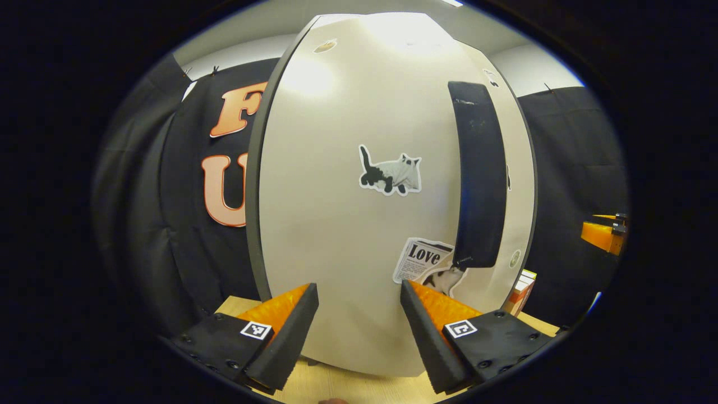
The real-world distance between the surface at [248, 264] and the surface at [228, 180] is approximately 382mm.
The surface at [213, 201] is farther from the camera than the surface at [293, 220] by 364mm.
Measured point to point, the surface at [431, 307] and the surface at [293, 220] are 153mm apart.
Of the surface at [431, 307] and the surface at [248, 264], the one sitting further away is the surface at [248, 264].
In camera coordinates, the surface at [228, 180] has a depth of 553mm.
The surface at [307, 142] has a depth from the camera of 172mm.
